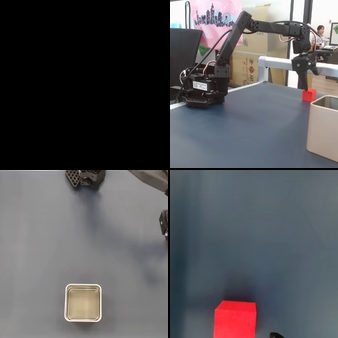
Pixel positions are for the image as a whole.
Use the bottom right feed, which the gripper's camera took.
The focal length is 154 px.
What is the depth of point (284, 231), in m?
0.151
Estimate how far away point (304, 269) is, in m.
0.154
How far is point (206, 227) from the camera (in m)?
0.153
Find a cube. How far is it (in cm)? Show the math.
Pixel: (235, 325)
Edges: (214, 324), (255, 327)
Size in pixels = sqrt((255 - 214)**2 + (327 - 324)**2) = 41 px
True size ~ 3.2 cm
Depth = focal length * true size / size in pixels = 154 * 3.2 / 41 = 12.0 cm
